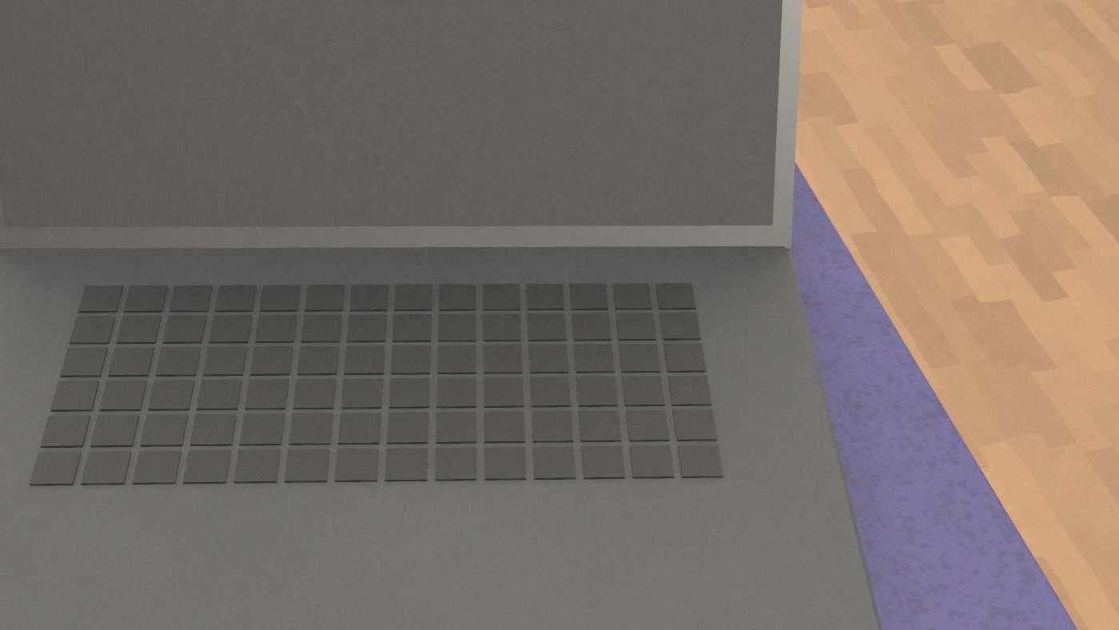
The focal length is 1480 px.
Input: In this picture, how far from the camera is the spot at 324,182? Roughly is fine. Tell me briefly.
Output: Relative to the camera, the spot at 324,182 sits at a depth of 0.65m.
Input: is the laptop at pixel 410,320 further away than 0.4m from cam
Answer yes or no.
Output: yes
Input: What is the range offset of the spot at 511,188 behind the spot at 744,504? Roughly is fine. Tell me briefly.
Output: The difference in camera distance, the spot at 511,188 minus the spot at 744,504, is 0.10m.
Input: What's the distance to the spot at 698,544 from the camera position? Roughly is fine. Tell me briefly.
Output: In this image, the depth of the spot at 698,544 is roughly 0.55m.
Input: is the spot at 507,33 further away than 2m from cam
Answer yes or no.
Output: no
